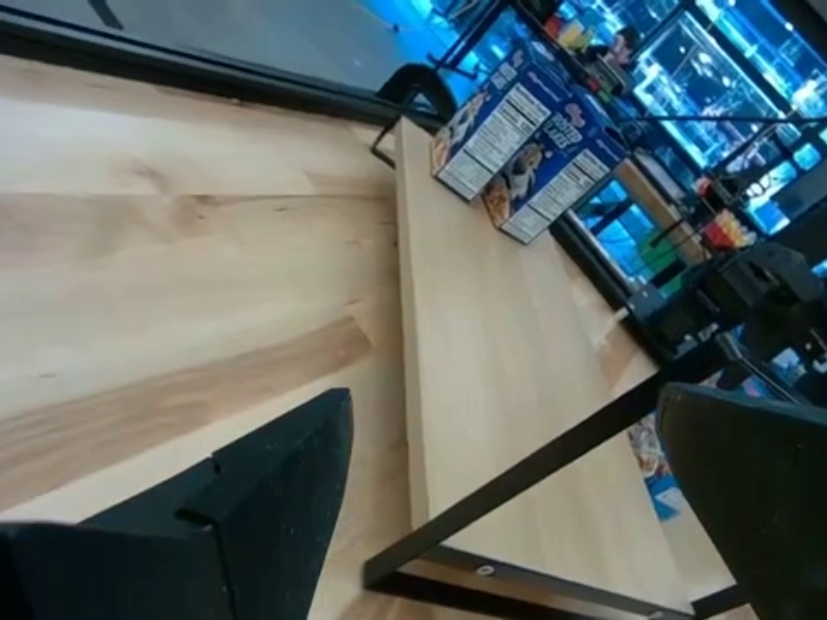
* **fingers to the small blue cardboard cereal box at 503,114 forward along the approach axis:** 0.370 m.
* **gripper-frame vertical shift to the small blue cardboard cereal box at 503,114:** 0.055 m up.
